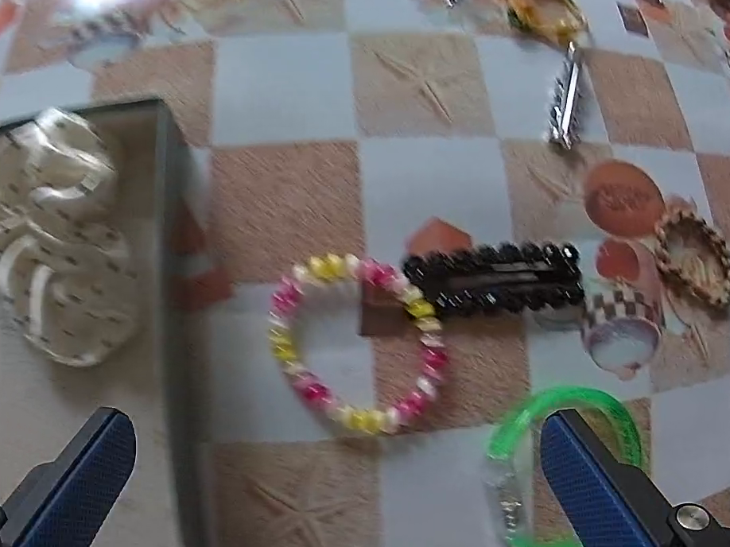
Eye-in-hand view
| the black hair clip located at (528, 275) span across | 1 inch. |
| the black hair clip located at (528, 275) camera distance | 8 inches. |
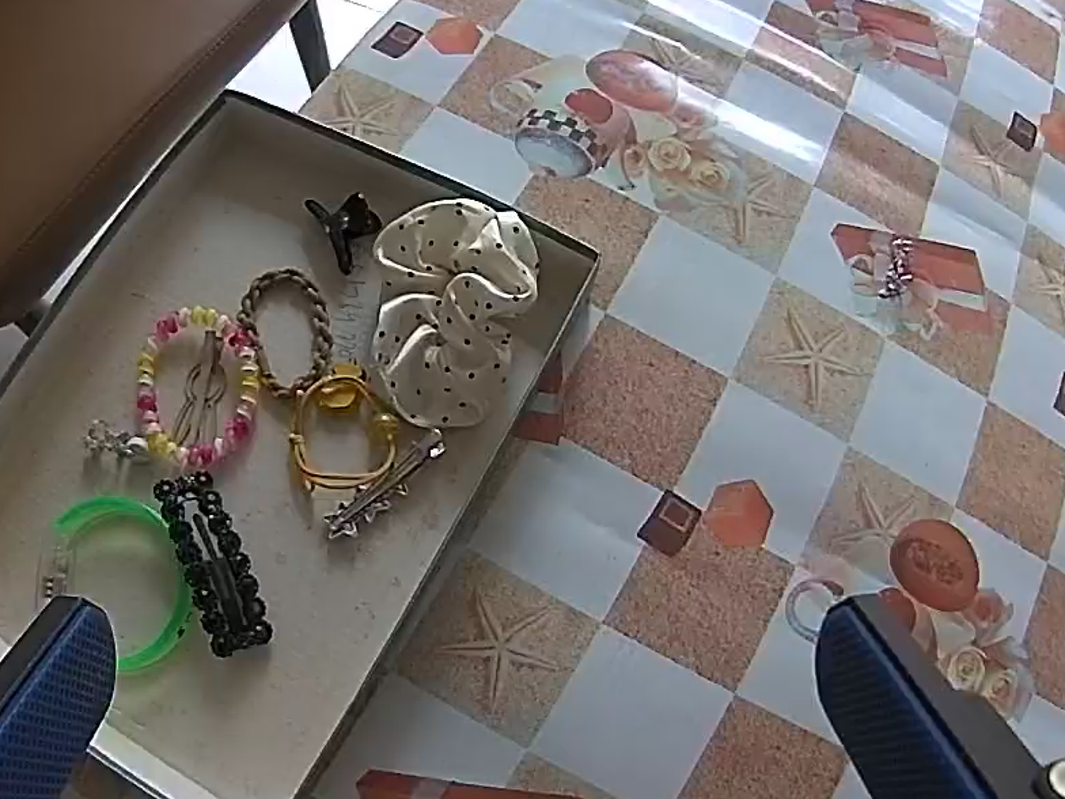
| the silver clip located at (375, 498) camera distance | 14 inches. |
